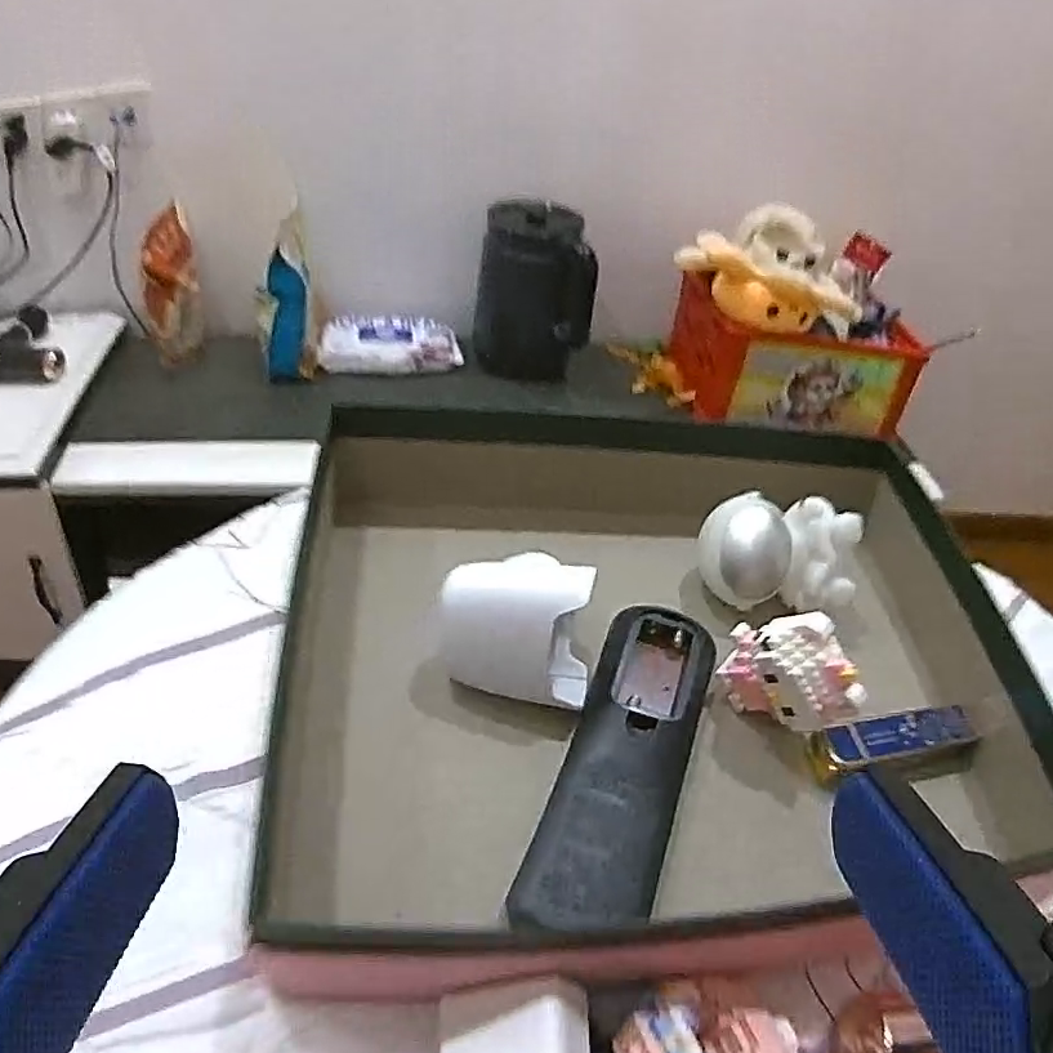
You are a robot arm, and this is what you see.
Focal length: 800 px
> Held up as a printed transparency and seen from its reverse side, which side of the black jug would the blue-gold lighter be on, left or right?
A: left B: right
A
> When carrying the pink brick toy past obstacles, does the arm need more clearance than with the black jug?
A: no B: yes
A
> To stretch a string straight from the camera to one object, which needs the shorter string, the black jug or the blue-gold lighter?
A: the blue-gold lighter B: the black jug
A
> Which would leave less of the scene visible when the robot holds it up to its camera, the pink brick toy or the black jug?
A: the pink brick toy B: the black jug
B
> Which side of the frame, left or right, would you cut away to lose the blue-gold lighter while keeping the black jug?
A: right B: left
A
> To spot the pink brick toy near the end of an edge-to-edge sweep of the photo, should the sweep begin at the right or left edge?
A: left B: right
A
